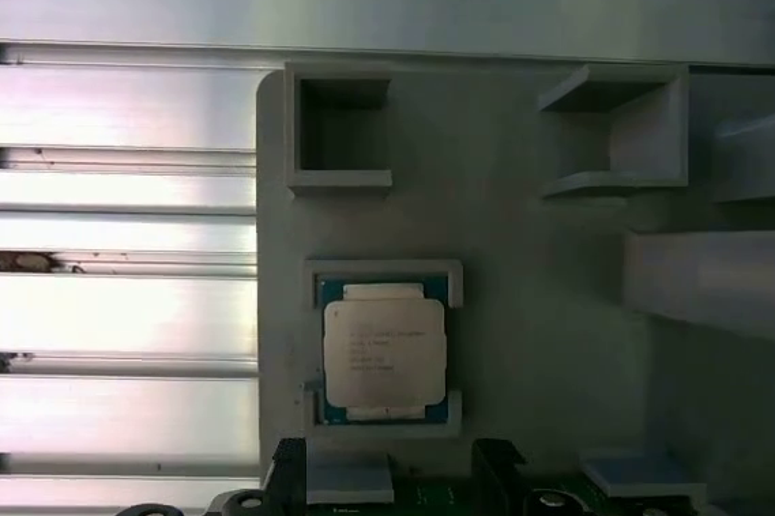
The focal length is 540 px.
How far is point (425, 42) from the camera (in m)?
0.209
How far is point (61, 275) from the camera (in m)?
0.208
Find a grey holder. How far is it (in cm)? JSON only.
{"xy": [334, 151], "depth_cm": 20.2}
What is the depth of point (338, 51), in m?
0.208
